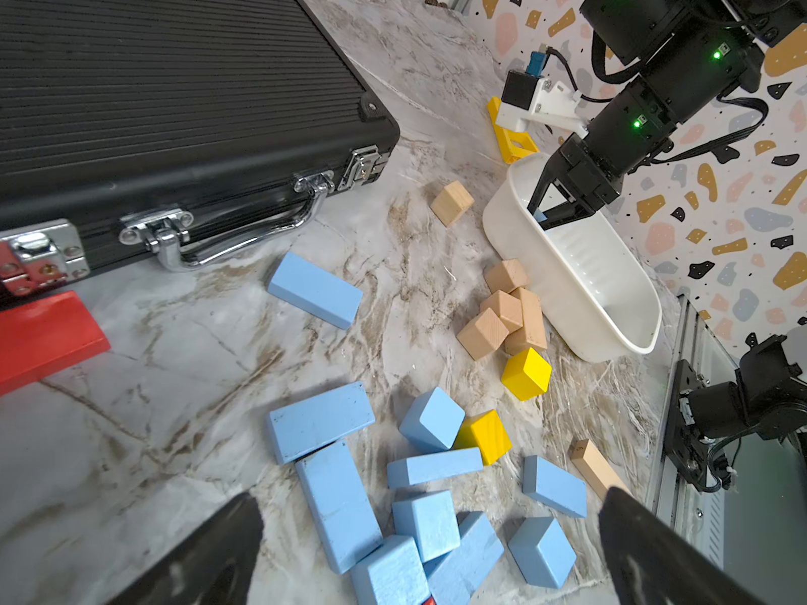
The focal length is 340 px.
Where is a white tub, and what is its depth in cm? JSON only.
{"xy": [605, 284], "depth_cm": 48.0}
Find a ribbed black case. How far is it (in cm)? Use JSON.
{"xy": [124, 108], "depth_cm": 17.1}
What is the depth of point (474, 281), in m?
0.360
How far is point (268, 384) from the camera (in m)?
0.213
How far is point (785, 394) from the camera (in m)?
0.382
